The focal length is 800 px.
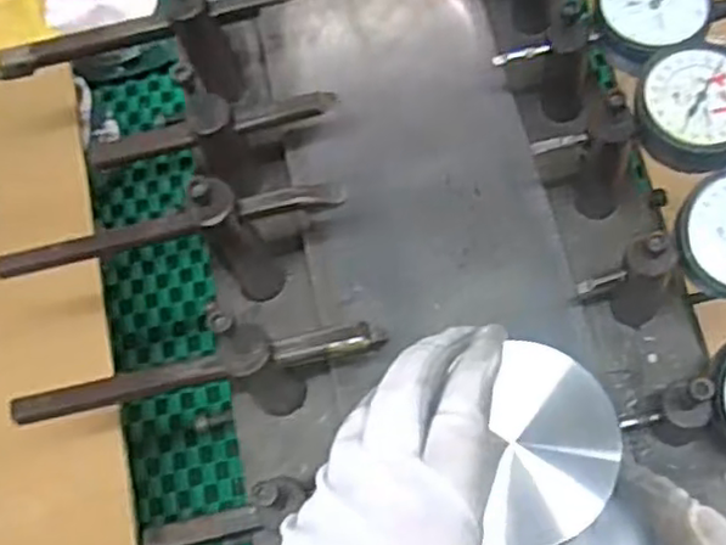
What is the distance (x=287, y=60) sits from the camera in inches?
17.90

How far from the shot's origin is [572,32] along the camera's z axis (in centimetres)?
37.2

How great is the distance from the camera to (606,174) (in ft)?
1.178

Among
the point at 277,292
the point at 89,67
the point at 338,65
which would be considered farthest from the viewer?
the point at 89,67

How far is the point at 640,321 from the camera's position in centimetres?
36.0

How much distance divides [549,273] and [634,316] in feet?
0.148

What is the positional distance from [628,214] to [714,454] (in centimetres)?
12.6

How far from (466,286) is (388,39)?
155 mm

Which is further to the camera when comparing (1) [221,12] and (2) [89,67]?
(2) [89,67]

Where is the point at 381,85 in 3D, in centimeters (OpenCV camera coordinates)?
(1.2, -9.8, 43.7)

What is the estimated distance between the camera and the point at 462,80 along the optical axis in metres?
0.430

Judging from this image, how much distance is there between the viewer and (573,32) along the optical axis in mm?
371

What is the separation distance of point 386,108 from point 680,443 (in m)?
0.227

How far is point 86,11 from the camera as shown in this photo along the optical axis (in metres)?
0.631

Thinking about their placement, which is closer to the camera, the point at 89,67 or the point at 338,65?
the point at 338,65

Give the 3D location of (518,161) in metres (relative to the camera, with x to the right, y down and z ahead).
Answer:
(0.079, -0.056, 0.400)

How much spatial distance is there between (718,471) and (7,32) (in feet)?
1.602

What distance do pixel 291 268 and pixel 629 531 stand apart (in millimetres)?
203

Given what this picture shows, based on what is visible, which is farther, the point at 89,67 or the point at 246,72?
the point at 89,67

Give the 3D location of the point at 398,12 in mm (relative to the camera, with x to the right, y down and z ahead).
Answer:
(22, -142, 454)

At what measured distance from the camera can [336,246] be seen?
399 millimetres

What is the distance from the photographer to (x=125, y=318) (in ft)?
1.887

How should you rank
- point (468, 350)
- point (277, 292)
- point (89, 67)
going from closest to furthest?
point (468, 350)
point (277, 292)
point (89, 67)
